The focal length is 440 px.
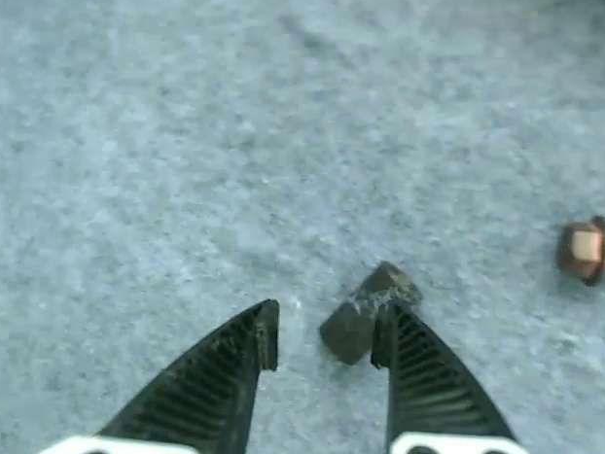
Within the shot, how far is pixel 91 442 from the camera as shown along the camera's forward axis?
71mm

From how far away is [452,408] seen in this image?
8.6cm

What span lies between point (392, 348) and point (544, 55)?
0.338 ft

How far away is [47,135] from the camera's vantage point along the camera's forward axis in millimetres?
207

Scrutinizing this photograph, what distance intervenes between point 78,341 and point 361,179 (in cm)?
14.9

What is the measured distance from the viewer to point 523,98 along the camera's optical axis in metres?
0.138

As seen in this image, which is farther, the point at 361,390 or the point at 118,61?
the point at 118,61

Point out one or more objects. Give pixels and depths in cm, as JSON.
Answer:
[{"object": "sleeve", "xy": [367, 310], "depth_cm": 14.1}]

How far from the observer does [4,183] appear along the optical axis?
21.7 centimetres

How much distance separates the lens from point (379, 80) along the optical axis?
0.153m

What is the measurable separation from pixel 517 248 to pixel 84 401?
0.195 meters

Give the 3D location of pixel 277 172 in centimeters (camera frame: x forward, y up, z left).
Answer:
(16.8, 2.1, 0.9)

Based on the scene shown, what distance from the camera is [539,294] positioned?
138 millimetres

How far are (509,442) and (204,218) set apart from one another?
135mm

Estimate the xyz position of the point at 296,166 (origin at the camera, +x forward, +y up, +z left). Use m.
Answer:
(0.165, 0.023, 0.002)

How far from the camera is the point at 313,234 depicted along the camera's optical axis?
16.3 cm

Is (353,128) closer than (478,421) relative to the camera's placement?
No

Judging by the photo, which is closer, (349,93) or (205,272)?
(349,93)
